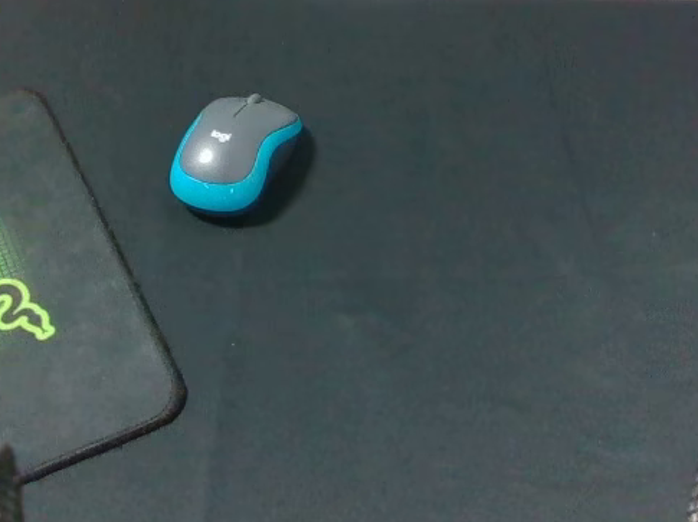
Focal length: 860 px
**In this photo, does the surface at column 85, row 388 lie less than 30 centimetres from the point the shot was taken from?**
No

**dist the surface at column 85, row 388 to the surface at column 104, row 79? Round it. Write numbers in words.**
Twenty-five centimetres

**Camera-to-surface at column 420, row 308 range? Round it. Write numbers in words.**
Forty-six centimetres

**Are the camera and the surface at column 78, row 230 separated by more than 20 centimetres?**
Yes

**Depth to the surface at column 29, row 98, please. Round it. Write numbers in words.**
Fifty-eight centimetres

